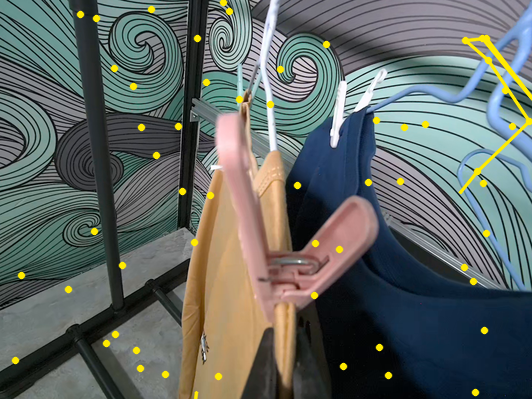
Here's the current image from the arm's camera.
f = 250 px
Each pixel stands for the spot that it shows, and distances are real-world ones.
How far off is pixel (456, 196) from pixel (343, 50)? approximately 27.7 centimeters
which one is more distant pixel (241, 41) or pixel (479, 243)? pixel (241, 41)
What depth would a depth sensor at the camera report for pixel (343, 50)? approximately 40.1 centimeters
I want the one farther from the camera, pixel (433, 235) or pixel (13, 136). pixel (13, 136)
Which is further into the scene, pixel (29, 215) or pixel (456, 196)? pixel (29, 215)
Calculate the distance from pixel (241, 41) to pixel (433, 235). approximately 50.8 centimeters
